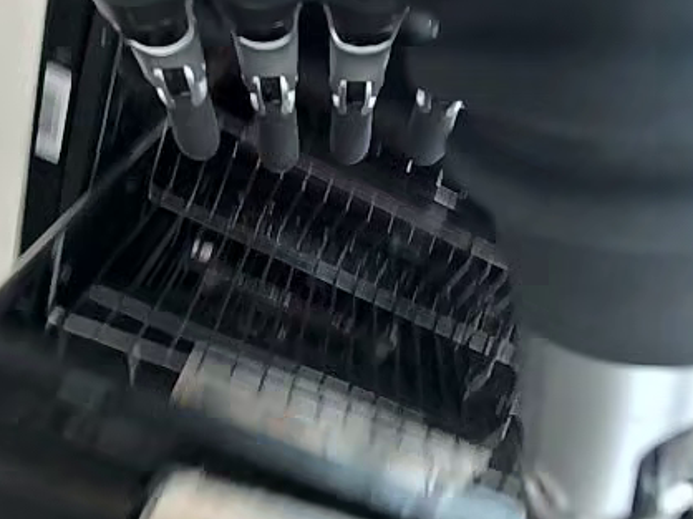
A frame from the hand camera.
depth at the spot at pixel [596, 408] = 6.7 cm
point-to-point distance the spot at pixel [159, 24]–the spot at pixel [596, 408] = 11.5 cm
range to the spot at pixel [244, 368] = 41.8 cm
the spot at pixel [159, 24] vs the spot at pixel [33, 92] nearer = the spot at pixel [159, 24]
the spot at pixel [416, 420] observed depth = 44.9 cm
the spot at pixel [45, 150] depth value = 32.0 cm
